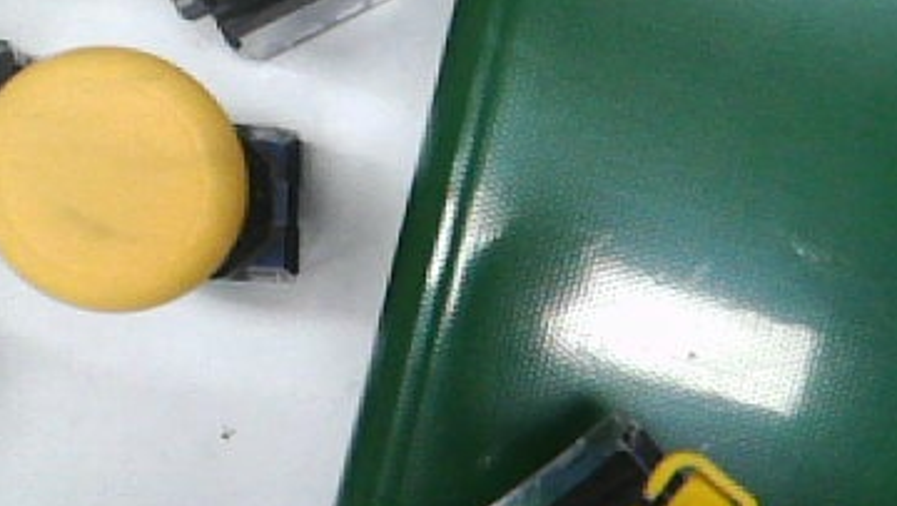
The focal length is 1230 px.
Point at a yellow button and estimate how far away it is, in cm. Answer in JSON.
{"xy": [105, 163], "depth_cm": 17.7}
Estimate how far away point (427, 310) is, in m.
0.190
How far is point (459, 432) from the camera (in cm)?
19.0
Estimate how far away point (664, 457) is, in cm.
14.9
